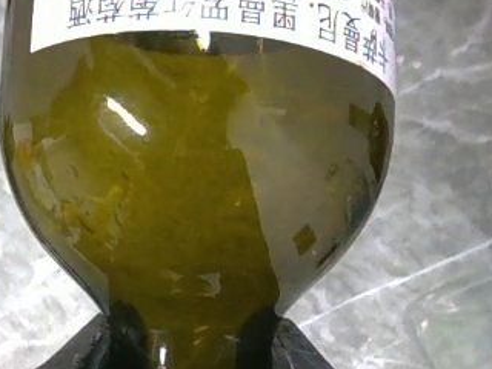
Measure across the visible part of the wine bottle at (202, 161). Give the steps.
Real size ≈ 6.9 cm
Edges: (5, 161), (386, 161)
Size in the image = 386 − 5 = 381 px
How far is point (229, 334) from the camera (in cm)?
11.9
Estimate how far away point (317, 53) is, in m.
0.103
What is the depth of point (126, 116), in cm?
10.3
